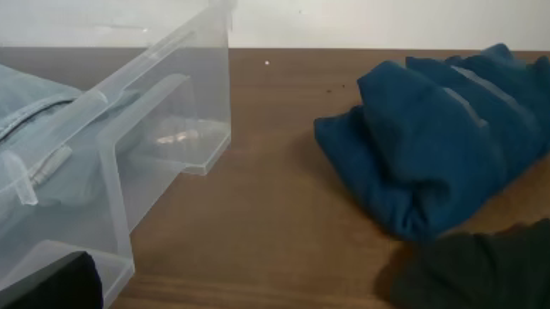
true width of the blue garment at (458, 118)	112mm
